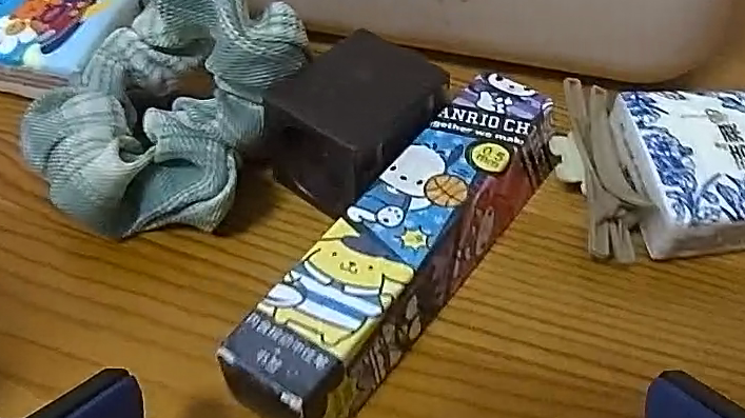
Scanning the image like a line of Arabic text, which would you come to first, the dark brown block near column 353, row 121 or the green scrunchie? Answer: the dark brown block
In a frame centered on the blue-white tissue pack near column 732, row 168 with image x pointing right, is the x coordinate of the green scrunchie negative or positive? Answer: negative
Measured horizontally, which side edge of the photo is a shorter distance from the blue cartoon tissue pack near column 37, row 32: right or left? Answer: left
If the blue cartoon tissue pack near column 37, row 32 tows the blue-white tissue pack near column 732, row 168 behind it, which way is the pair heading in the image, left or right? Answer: left
